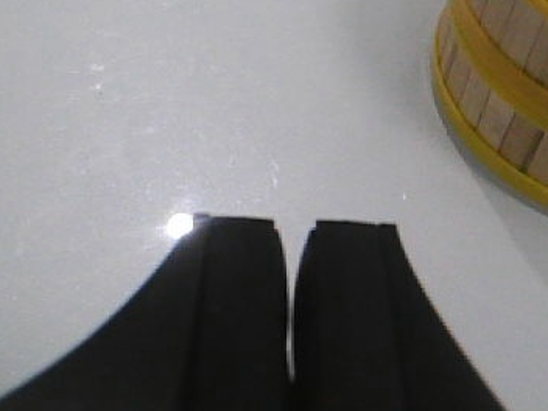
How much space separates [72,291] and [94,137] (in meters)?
0.09

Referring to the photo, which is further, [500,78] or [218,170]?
[218,170]

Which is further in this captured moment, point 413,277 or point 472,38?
point 472,38

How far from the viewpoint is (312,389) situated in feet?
0.27

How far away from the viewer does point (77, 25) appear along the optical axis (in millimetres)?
480

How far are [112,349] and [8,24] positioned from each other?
0.44 m

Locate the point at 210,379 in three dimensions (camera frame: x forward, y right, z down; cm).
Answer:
(8.4, -0.7, 1.8)

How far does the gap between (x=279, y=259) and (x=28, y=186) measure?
334mm

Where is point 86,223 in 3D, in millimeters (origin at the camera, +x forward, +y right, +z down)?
(401, -97, 9)

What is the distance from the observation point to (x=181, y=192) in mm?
413

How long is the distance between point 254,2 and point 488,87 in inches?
7.04

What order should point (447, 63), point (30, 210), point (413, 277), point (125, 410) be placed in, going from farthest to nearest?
point (447, 63), point (30, 210), point (413, 277), point (125, 410)

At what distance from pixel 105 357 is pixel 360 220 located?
32.8 centimetres

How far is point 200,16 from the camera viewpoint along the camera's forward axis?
1.602 ft

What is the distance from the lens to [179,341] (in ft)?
0.28

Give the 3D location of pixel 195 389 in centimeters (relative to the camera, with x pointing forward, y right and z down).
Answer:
(8.2, -0.8, 1.9)

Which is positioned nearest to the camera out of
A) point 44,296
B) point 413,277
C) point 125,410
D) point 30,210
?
point 125,410

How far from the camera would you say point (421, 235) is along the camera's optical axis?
0.40 m

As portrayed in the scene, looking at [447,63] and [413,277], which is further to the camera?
[447,63]

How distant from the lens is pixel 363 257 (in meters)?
0.11

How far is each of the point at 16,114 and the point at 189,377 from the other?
389 mm

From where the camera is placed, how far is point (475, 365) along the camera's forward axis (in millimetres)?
368

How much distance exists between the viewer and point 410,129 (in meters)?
0.44
